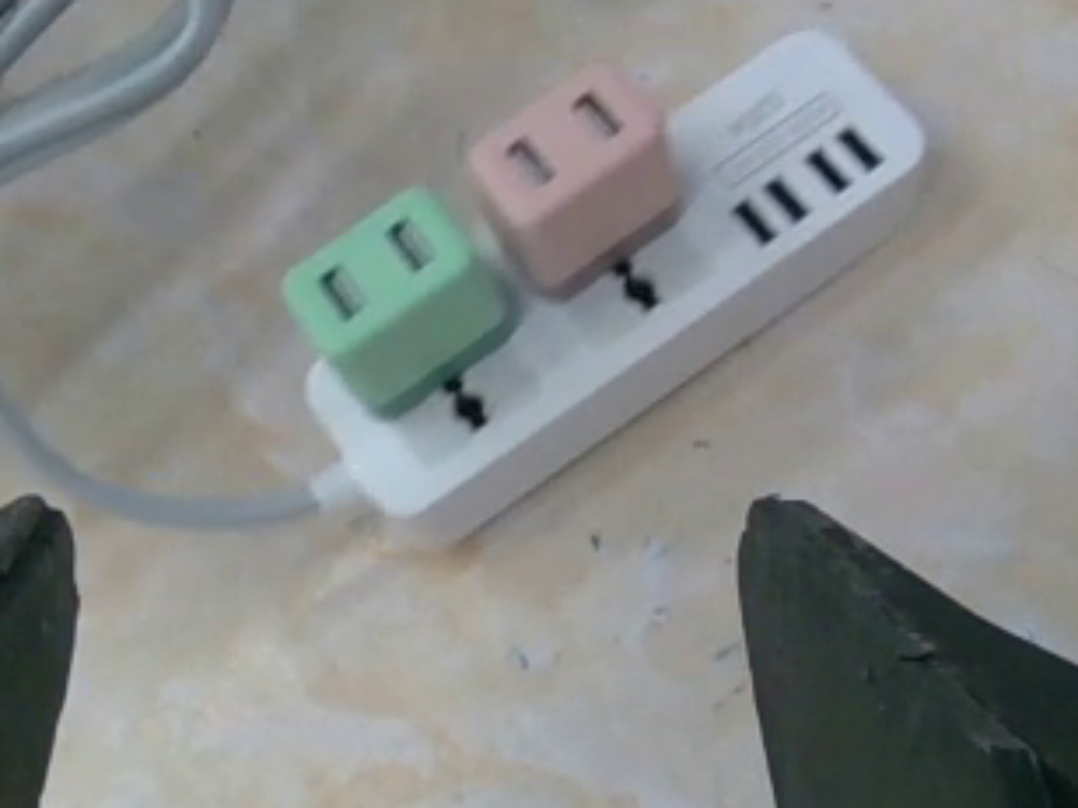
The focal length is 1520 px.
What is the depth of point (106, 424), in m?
0.446
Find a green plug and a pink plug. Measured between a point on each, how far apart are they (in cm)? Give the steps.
Green plug: pixel (397, 299), depth ~ 32.2 cm
Pink plug: pixel (572, 173), depth ~ 33.4 cm
Gap in the image plane ~ 4.7 cm
Depth gap = 33.4 - 32.2 = 1.2 cm
Total distance = sqrt(gap in the image plane**2 + depth gap**2) = sqrt(4.7**2 + 1.2**2) = 4.9 cm
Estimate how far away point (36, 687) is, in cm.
13.6
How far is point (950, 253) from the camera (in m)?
0.379
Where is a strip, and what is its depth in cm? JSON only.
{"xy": [617, 330], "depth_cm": 36.4}
